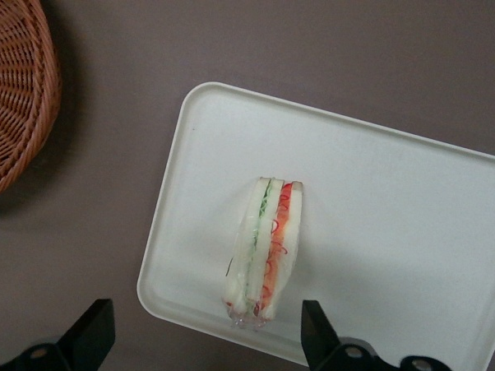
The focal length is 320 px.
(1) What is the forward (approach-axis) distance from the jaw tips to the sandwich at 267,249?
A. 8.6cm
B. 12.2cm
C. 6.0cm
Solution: B
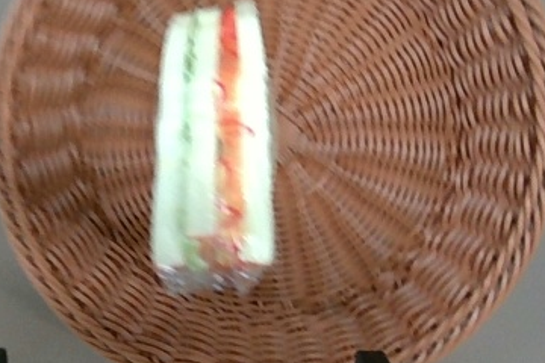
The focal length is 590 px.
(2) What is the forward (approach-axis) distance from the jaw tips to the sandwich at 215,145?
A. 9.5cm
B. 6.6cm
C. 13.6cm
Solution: A
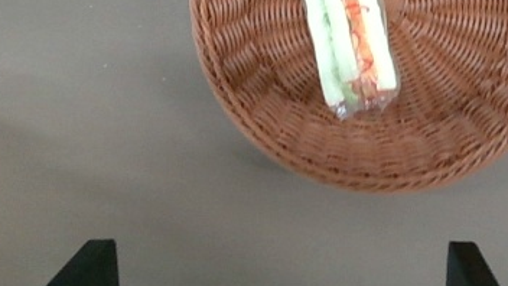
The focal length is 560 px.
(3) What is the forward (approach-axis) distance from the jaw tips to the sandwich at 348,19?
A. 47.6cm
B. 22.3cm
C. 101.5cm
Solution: B
